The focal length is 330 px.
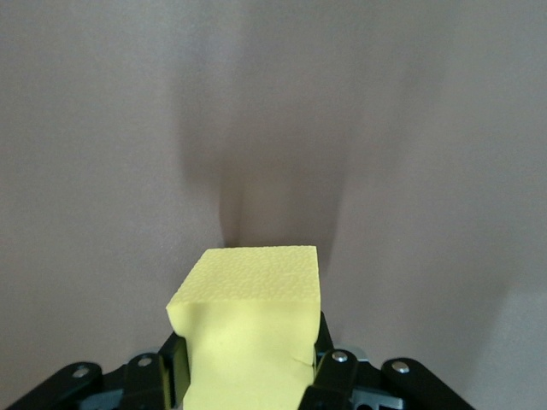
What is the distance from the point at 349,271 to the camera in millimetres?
223

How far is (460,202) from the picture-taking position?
0.213 m

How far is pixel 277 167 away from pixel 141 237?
0.302 ft

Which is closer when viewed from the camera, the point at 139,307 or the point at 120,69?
the point at 120,69

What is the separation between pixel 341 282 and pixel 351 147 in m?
0.092

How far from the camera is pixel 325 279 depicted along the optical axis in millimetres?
223

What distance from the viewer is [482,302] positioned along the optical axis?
0.244 m

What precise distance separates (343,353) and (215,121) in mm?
131

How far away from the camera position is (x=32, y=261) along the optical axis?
19.7 cm

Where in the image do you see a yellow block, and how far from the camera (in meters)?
[256,325], 0.120 meters

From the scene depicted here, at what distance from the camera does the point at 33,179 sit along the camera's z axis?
18.1cm

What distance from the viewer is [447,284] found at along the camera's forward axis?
23.5 centimetres

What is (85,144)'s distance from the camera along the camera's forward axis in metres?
0.178

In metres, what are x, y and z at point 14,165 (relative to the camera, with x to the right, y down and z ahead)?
(-0.142, -0.022, 0.178)

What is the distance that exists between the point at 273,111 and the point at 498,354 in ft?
0.866

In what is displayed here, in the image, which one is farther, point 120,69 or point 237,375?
point 120,69

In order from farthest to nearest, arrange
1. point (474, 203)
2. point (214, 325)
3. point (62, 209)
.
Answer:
1. point (474, 203)
2. point (62, 209)
3. point (214, 325)

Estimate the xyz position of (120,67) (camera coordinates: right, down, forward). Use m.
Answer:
(-0.079, -0.071, 0.167)
